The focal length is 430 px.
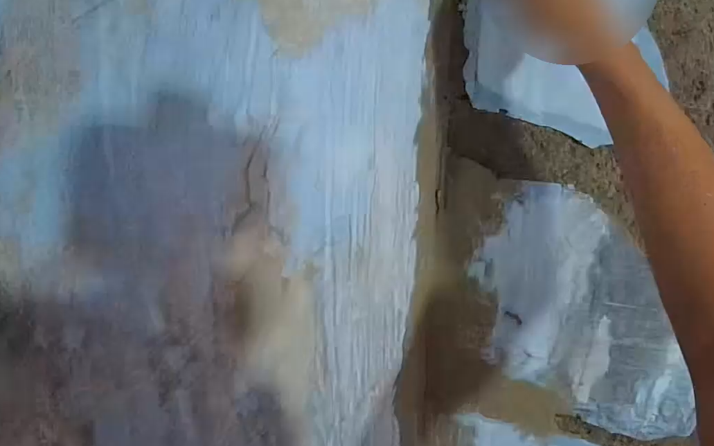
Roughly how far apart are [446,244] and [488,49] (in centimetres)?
23.8

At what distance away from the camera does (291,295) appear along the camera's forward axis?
27.3 cm

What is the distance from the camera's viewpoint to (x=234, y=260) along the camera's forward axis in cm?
21.6

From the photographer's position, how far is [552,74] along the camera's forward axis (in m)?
0.401

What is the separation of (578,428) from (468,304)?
250 millimetres

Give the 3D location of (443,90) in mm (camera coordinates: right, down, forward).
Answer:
(92, -152, 462)

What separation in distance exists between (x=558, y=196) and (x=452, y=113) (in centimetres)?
15.3

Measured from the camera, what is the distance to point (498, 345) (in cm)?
51.5

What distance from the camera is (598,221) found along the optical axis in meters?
0.421

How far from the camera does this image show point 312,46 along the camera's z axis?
24.3 cm

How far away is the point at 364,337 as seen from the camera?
38.5cm

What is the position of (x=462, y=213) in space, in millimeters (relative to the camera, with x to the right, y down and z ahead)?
(124, -11, 493)

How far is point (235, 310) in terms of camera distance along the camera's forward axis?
221 mm

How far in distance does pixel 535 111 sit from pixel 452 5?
15.4 cm

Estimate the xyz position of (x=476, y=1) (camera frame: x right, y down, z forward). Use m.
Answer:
(0.116, -0.250, 0.415)

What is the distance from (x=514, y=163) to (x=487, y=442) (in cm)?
42.3

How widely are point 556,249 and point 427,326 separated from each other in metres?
0.203

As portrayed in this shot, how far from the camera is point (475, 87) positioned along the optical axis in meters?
0.444
